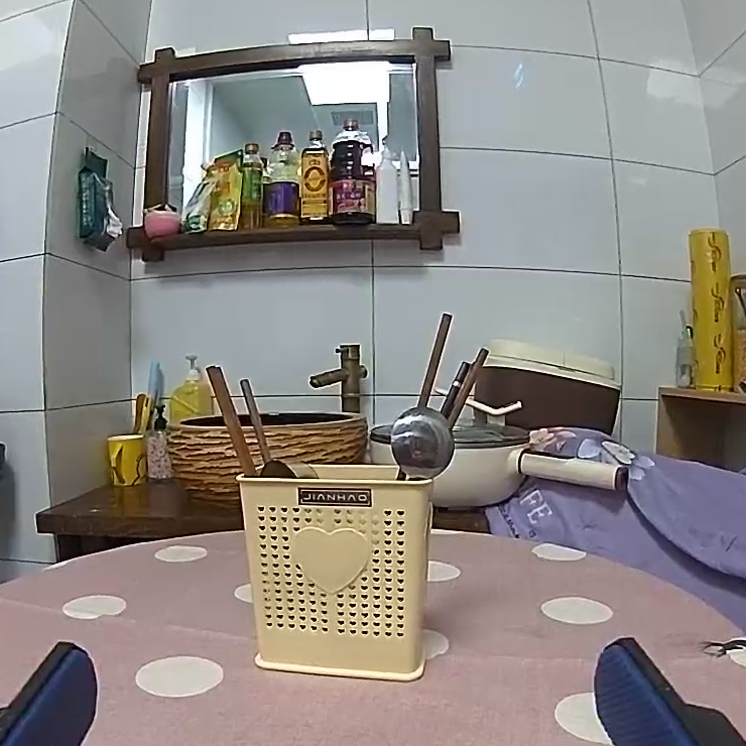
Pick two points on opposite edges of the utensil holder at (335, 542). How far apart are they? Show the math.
Real size ≈ 13.2 cm
Opposite edges: (249, 565), (427, 575)
Size in pixels = √((427 − 249)² + (575 − 565)²) = 178 px
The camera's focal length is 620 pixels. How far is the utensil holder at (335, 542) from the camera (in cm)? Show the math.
Depth = focal length × real size / size in pixels = 620 × 13.2 / 178 = 46.0 cm
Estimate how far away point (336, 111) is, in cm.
134.4
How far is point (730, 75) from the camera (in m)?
1.068
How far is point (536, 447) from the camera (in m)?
1.012
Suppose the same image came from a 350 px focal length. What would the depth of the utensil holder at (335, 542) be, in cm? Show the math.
Depth = focal length × real size / size in pixels = 350 × 13.2 / 178 = 26.0 cm
